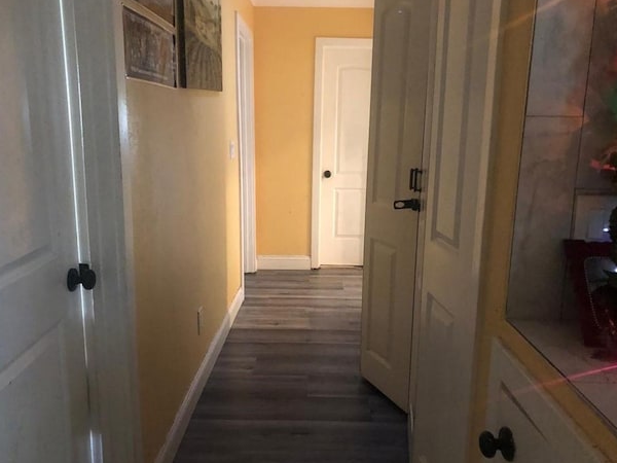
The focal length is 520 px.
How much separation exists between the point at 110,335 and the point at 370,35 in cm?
378

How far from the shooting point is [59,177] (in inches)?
53.0

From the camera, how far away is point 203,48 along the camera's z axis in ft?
7.89

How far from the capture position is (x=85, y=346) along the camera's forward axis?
152cm

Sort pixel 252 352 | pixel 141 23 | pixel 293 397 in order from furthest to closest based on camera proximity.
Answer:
pixel 252 352
pixel 293 397
pixel 141 23

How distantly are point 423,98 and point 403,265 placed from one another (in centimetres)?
74

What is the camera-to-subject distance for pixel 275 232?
485 cm

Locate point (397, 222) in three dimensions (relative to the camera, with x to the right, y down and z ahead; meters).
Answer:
(0.41, -0.04, 2.37)

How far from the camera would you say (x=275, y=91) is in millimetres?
4592

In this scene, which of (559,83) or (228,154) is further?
(228,154)

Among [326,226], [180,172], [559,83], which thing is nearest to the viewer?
[559,83]

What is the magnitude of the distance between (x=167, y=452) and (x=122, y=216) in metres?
1.04

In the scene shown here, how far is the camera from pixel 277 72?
4.56 meters

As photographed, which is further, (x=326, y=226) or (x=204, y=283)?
(x=326, y=226)

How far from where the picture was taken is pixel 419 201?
2.16 metres

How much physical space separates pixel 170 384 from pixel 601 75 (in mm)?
1795

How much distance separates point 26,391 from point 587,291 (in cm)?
125

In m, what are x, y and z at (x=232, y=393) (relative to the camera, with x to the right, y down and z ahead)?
(-0.38, 0.82, 2.61)

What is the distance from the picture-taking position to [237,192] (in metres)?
3.75

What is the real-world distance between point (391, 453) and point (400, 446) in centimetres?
7

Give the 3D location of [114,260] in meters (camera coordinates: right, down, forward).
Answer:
(-0.56, 0.08, 1.49)

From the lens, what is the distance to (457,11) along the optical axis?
1455mm
